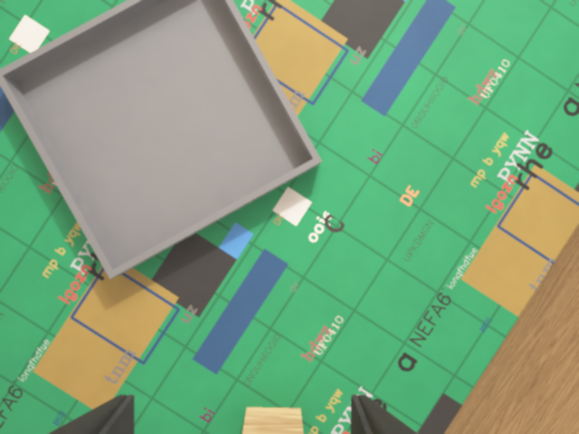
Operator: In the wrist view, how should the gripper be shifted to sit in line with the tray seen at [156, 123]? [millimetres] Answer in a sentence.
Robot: The lateral and vertical move bringing the gripper in line with the tray seen at [156, 123] is 59 mm to the left and 117 mm up.
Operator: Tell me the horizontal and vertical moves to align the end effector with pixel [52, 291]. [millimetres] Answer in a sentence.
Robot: Depth aside, aligning with pixel [52, 291] needs a move of 121 mm to the left and 18 mm up.
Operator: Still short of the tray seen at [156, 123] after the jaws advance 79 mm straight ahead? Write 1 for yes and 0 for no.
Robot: 1
